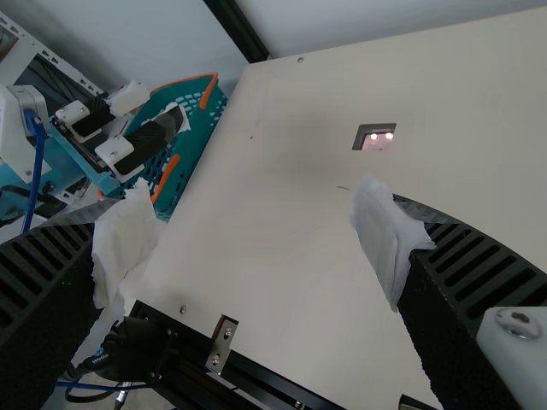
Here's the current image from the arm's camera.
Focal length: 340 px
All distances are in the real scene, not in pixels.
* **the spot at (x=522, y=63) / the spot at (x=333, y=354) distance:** 46.7 centimetres.
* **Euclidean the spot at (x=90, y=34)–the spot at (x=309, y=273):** 105.7 centimetres.
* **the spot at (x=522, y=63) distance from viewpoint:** 45.5 centimetres.
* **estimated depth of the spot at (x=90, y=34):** 104.5 centimetres.
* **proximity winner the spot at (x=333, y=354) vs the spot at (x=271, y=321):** The spot at (x=333, y=354).
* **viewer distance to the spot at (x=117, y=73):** 120.9 centimetres.
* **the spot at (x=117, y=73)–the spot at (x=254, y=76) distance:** 69.1 centimetres.
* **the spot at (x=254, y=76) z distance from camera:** 79.0 centimetres.
